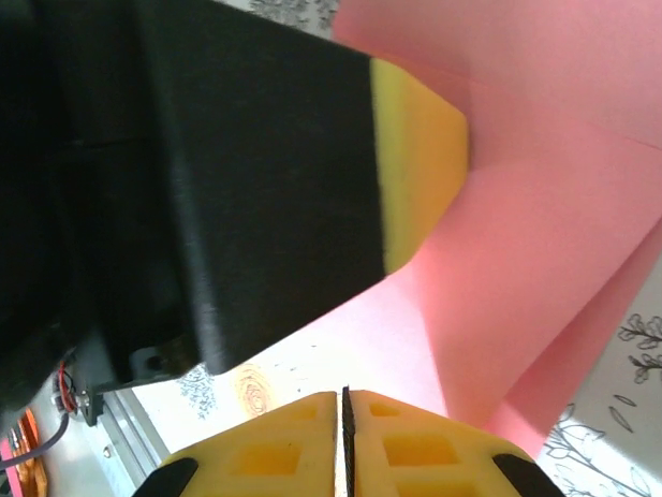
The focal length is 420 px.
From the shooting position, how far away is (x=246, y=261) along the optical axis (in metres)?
0.066

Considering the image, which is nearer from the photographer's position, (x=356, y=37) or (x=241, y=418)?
(x=356, y=37)

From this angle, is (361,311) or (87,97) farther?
(361,311)

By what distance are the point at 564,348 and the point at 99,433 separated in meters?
0.417

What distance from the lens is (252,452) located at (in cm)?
6.9

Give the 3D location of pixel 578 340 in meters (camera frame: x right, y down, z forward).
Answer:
(0.053, 0.020, 0.089)

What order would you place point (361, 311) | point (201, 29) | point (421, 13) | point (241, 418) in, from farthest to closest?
point (241, 418) > point (361, 311) > point (421, 13) > point (201, 29)

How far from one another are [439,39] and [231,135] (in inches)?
2.57

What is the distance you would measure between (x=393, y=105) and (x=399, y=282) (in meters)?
0.063

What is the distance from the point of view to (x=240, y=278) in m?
0.066

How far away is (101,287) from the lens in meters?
0.070

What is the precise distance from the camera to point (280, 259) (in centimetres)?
6.7

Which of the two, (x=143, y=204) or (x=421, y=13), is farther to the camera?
(x=421, y=13)

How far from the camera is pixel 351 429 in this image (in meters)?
0.073

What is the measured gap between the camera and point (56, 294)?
6.7 cm

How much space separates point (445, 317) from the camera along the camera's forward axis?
4.37 inches

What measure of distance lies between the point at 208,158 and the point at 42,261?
1.16 inches

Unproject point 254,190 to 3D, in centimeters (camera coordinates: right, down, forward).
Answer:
(-1.1, -0.9, 6.3)

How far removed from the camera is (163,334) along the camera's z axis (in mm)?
75

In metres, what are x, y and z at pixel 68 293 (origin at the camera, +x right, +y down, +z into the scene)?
(-0.043, 0.007, 0.068)

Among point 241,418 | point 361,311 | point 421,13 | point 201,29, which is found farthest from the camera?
point 241,418

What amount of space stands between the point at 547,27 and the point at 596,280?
5.2 centimetres
